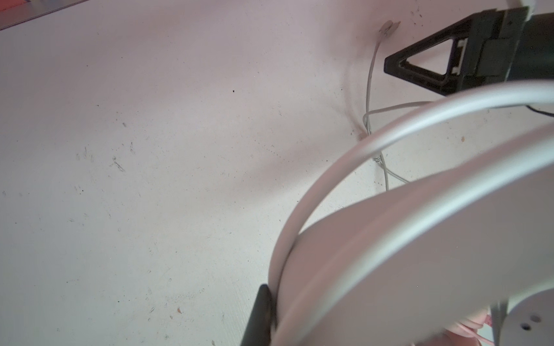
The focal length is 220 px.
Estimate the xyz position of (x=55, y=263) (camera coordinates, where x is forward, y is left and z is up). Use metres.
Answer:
(0.275, 0.284, -0.109)

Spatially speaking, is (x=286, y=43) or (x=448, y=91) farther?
(x=286, y=43)

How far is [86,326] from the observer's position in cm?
27.7

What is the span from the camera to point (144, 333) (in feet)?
0.93

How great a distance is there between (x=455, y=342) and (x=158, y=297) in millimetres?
374

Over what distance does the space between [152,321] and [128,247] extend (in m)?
0.10

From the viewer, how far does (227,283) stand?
30.0 centimetres

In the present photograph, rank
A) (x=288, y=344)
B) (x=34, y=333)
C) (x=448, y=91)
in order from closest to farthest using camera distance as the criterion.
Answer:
(x=288, y=344)
(x=448, y=91)
(x=34, y=333)

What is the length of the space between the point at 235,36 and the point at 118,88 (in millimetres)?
175

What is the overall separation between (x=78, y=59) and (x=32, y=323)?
322 millimetres

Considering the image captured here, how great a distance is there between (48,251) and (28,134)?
0.470 ft

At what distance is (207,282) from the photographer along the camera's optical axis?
29.6cm

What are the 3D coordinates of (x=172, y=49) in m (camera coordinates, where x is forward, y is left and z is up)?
(0.304, 0.146, 0.161)

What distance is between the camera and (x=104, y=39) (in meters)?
0.29

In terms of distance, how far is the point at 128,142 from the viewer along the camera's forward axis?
0.958ft

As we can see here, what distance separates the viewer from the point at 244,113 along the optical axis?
0.31 m

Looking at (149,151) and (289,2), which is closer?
(149,151)

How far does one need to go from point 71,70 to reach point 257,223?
0.31 meters

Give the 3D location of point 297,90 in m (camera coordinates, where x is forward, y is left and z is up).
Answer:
(0.322, -0.030, 0.113)

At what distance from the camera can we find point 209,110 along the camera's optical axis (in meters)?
0.31

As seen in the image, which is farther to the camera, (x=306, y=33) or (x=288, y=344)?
(x=306, y=33)

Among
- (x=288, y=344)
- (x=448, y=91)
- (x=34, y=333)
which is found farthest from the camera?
(x=34, y=333)

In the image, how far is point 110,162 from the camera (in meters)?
0.29
